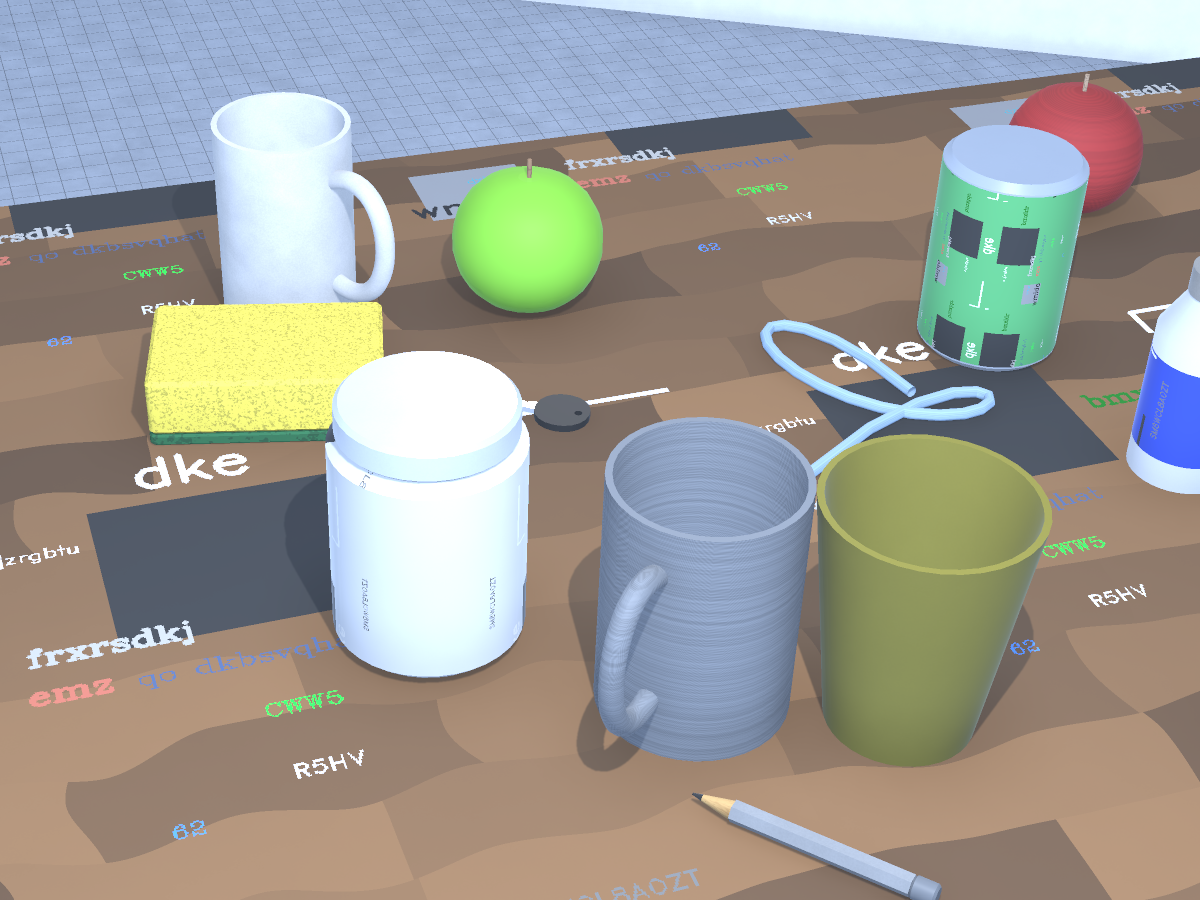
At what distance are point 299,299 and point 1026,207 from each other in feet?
1.219

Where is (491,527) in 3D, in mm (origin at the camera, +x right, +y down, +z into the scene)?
(-43, 31, 819)

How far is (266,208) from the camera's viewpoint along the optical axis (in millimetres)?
1025

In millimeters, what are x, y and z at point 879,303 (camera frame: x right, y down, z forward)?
(154, -81, 1125)

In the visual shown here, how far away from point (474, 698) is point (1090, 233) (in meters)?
0.540

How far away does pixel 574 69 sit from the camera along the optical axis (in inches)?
135.29

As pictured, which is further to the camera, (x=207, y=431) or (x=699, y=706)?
(x=207, y=431)

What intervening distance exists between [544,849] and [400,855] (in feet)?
0.180

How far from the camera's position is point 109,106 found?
325.2 centimetres

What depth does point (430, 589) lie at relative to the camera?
0.824 meters

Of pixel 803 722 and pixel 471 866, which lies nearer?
pixel 471 866

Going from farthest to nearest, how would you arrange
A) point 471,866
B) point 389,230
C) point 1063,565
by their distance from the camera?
point 389,230, point 1063,565, point 471,866

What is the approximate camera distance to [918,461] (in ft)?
2.720

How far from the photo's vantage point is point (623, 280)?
113.4 cm

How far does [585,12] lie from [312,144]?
2633mm

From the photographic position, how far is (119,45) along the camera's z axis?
344.0 centimetres

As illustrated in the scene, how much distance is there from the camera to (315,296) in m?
1.060

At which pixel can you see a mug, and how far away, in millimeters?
(293,203), 1024 millimeters
